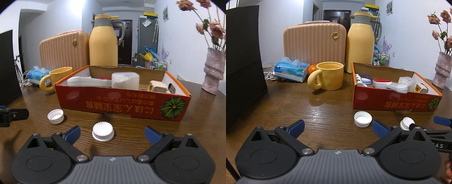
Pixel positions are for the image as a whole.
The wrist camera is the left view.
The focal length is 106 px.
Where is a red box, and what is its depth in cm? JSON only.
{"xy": [127, 104], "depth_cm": 22.1}
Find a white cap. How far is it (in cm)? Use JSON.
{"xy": [103, 131], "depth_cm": 18.0}
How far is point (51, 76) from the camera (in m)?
0.324
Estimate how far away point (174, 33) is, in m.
1.211
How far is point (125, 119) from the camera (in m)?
0.234
